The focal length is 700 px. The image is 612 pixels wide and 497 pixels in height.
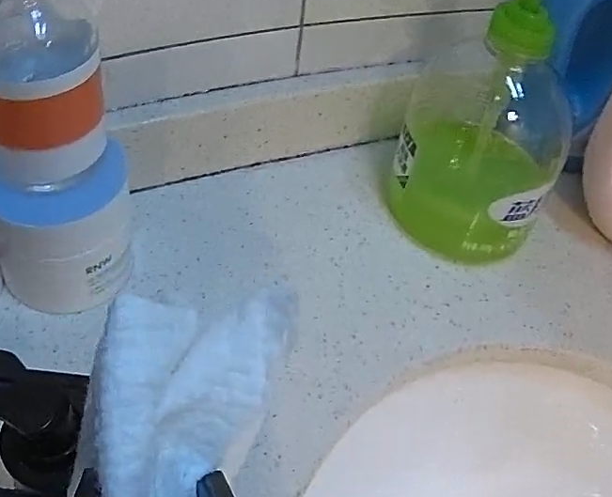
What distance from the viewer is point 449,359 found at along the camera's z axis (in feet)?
1.08

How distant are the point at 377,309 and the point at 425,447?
0.07 m

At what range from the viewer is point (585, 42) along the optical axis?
1.204 ft

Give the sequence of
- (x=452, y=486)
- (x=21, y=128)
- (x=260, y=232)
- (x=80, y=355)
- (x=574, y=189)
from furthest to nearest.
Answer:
(x=574, y=189), (x=260, y=232), (x=452, y=486), (x=80, y=355), (x=21, y=128)

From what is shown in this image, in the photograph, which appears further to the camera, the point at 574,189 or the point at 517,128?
the point at 574,189

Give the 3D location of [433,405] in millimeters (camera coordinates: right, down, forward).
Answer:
(63, 74, 332)

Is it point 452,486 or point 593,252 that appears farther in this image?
point 593,252

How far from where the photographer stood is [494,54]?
30.8cm

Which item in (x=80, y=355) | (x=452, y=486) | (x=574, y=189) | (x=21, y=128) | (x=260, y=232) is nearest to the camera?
(x=21, y=128)

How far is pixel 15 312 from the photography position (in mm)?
305

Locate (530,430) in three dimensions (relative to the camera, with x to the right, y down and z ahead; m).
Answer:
(0.123, 0.092, 0.354)

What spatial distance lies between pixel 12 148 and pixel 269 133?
159 mm

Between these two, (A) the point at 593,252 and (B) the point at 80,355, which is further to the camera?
(A) the point at 593,252

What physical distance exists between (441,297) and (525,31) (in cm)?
13.5

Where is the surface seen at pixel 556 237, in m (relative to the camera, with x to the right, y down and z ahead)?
(0.146, -0.009, 0.391)

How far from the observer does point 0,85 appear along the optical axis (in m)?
0.23

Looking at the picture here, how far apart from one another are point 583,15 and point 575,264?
0.444 ft

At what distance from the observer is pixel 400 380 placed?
31.8 centimetres

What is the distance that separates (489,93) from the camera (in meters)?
0.31

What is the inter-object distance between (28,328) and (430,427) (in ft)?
0.64

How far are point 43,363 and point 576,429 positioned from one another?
276 mm

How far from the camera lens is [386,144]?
0.42 meters

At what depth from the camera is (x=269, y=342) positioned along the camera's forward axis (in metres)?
0.14
